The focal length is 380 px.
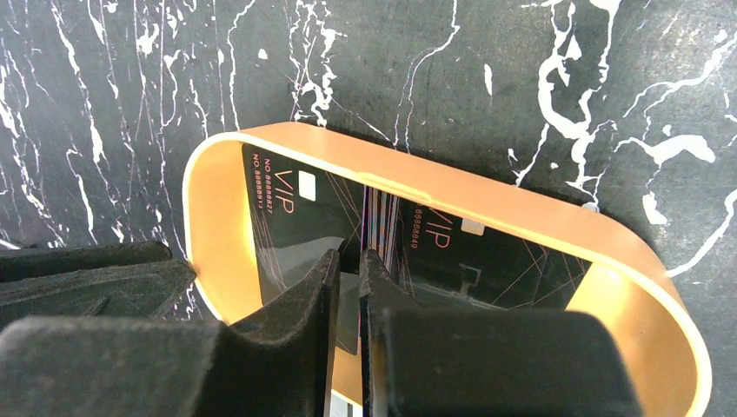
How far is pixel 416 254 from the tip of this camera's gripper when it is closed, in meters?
0.03

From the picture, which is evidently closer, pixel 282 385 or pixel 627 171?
pixel 282 385

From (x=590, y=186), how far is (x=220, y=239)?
158 mm

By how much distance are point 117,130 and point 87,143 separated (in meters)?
0.04

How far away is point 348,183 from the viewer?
5.39 inches

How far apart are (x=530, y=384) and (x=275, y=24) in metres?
0.17

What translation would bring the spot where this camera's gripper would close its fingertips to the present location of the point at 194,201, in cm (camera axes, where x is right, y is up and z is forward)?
(-6.9, 2.2, 1.5)

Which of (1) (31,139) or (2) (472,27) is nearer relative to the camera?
(2) (472,27)

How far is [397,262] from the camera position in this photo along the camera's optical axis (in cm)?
16.2

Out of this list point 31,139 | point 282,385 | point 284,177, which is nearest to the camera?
point 282,385

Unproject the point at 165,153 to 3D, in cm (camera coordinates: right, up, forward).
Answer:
(-12.4, 3.6, 22.9)

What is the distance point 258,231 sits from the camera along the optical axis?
0.567ft

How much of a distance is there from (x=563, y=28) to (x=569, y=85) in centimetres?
1.8

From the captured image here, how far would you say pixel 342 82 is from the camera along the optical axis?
6.21 inches

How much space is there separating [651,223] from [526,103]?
57 mm

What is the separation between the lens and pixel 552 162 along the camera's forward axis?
0.13 metres

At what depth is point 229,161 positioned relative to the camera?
0.16 meters

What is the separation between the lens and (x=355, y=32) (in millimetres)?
148

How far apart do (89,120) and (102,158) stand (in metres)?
0.03

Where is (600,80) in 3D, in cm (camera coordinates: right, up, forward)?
(7.2, 4.1, 11.7)

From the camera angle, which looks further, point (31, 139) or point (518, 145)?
point (31, 139)

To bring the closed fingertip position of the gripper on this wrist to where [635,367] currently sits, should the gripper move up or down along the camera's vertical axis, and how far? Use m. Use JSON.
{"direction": "down", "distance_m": 0.034}

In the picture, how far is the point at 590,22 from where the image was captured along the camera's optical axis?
0.11m

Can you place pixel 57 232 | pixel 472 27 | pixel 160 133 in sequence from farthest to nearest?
pixel 57 232, pixel 160 133, pixel 472 27

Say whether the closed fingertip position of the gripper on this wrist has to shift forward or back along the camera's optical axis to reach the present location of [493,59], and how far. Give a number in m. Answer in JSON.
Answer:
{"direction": "back", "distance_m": 0.021}

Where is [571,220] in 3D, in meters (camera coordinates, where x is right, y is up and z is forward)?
(0.061, -0.002, 0.113)

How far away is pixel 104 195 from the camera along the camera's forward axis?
0.28 metres
